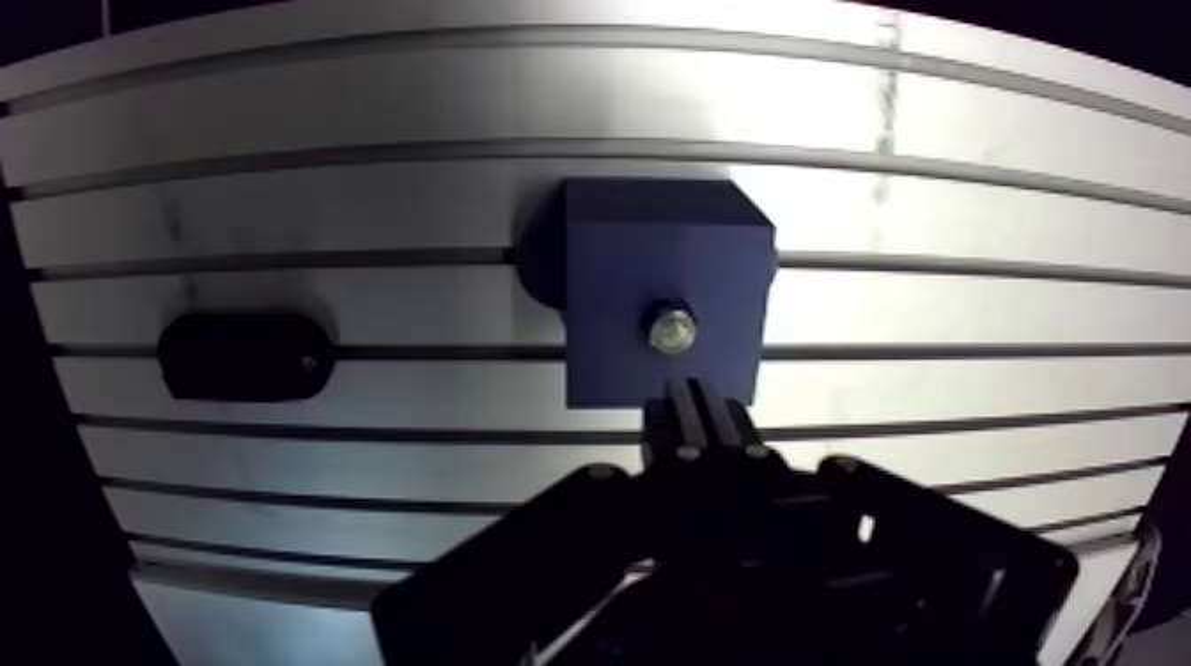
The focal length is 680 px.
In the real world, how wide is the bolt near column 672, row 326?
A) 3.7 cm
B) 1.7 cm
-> B
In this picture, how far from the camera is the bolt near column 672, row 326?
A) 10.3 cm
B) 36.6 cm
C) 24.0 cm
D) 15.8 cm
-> C
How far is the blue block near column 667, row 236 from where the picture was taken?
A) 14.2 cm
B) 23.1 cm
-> B
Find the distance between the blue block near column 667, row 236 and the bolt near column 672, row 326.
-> 3.2 cm.
